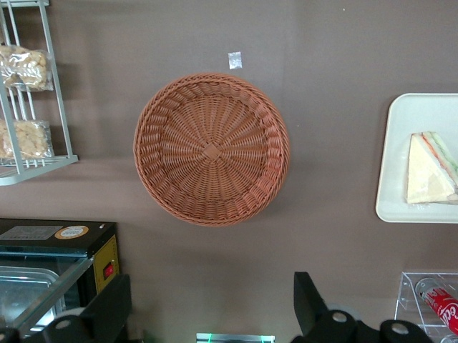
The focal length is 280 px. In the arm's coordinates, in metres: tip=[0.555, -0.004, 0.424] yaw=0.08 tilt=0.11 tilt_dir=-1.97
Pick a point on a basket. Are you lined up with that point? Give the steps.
Basket: at (212, 150)
Where the gripper would land: (234, 147)
Offset right in the image ≈ -0.044 m
Offset up in the image ≈ -0.007 m
Image right, in the arm's axes = (cos(yaw), sin(yaw)) = (cos(0.08), sin(0.08)) = (0.997, 0.080)
Image up, in the arm's axes = (-sin(yaw), cos(yaw)) = (-0.080, 0.997)
Move = offset right × image right + offset up × image up = -0.044 × (0.997, 0.080) + (-0.007) × (-0.080, 0.997) = (-0.043, -0.010) m
Goal = tip + move = (0.555, -0.004) + (-0.043, -0.010) = (0.512, -0.014) m
Length of the move = √((-0.043)² + (-0.010)²) = 0.044 m
Lined up (within 0.02 m)? 0.044 ≥ 0.02, so no
